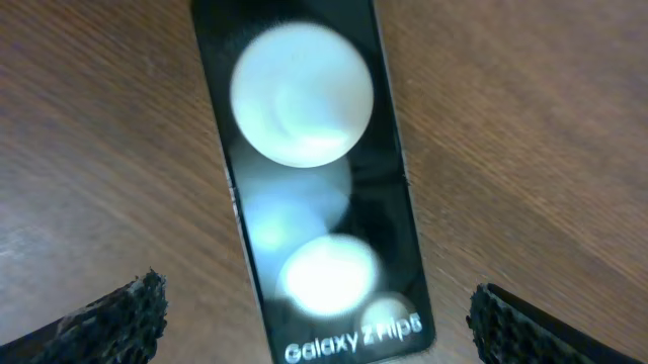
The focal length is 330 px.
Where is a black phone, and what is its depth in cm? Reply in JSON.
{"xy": [291, 51], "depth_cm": 13.8}
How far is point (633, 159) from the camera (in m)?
0.163
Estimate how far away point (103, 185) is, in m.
0.141
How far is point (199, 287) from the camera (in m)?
0.147
